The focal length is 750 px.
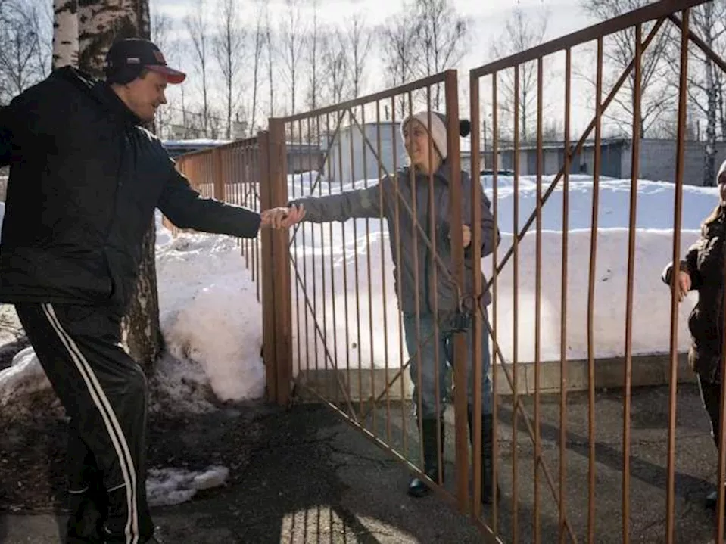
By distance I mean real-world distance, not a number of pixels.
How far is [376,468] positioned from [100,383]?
1.63 metres

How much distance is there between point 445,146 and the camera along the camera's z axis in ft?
10.6

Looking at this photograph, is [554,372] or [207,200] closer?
[207,200]

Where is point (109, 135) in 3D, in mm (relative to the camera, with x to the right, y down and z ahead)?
(-933, -502, 2789)

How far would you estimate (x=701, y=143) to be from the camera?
24.5 meters

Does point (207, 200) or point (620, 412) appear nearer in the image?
point (207, 200)

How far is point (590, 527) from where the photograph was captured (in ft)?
7.31

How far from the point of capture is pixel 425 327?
3521 millimetres

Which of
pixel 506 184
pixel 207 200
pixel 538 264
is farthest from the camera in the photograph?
pixel 506 184

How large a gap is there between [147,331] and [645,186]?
13.5 metres

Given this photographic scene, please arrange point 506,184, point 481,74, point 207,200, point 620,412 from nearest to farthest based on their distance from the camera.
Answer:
1. point 481,74
2. point 207,200
3. point 620,412
4. point 506,184

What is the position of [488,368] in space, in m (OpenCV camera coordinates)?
(0.60, 0.46, 3.59)

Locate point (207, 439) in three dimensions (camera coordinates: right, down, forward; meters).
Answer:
(-0.87, 0.95, 4.25)

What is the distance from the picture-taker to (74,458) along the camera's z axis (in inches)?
118

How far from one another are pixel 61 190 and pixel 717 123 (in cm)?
2407

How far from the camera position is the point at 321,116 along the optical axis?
4231 millimetres

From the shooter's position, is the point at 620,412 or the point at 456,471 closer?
the point at 456,471

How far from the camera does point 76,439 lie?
3.01 metres

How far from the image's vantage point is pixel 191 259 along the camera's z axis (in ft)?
27.6

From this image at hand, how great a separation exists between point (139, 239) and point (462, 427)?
1.47 meters

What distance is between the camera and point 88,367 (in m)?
2.69

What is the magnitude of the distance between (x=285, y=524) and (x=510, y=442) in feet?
4.98

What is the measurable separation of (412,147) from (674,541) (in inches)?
77.4
